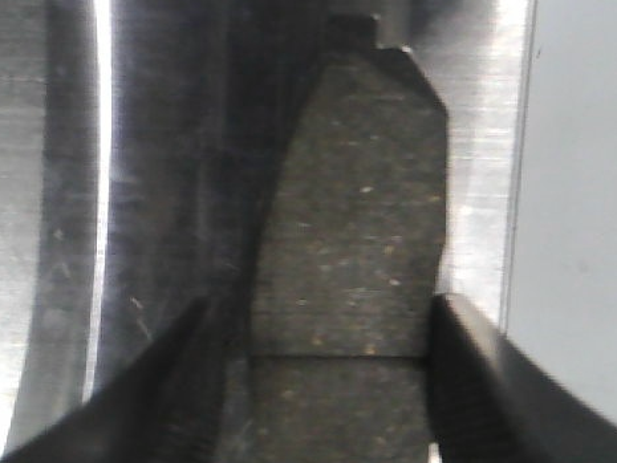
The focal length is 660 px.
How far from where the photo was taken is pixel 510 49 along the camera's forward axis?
0.406ft

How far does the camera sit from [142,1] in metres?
0.12

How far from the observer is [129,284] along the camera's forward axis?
5.46 inches

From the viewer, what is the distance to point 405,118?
110 mm

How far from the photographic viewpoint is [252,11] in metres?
0.12

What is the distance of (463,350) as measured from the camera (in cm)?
10.1

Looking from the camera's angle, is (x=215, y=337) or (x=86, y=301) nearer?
(x=215, y=337)

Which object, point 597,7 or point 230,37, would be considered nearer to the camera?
point 230,37

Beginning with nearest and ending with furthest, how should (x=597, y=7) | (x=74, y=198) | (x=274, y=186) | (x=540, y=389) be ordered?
(x=540, y=389) → (x=274, y=186) → (x=74, y=198) → (x=597, y=7)

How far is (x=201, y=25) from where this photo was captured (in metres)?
0.12

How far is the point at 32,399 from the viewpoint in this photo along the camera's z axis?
145 millimetres

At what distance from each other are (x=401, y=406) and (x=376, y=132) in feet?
0.16

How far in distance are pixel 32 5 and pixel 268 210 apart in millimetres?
62

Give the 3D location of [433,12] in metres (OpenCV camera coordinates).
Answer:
(0.024, -0.042, 0.123)

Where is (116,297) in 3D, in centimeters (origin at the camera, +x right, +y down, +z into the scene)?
(-4.0, 1.4, 14.0)

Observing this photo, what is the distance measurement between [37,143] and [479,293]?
4.17 inches

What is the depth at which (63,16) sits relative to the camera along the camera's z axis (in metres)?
0.12

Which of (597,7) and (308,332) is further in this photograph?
(597,7)

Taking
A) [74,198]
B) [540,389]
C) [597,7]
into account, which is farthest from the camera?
[597,7]

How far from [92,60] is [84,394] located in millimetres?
72

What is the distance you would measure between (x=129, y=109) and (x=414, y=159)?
0.06 m

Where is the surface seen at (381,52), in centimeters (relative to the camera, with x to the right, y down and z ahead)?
(1.3, -3.1, 11.3)

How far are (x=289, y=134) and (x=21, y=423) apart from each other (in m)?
0.09
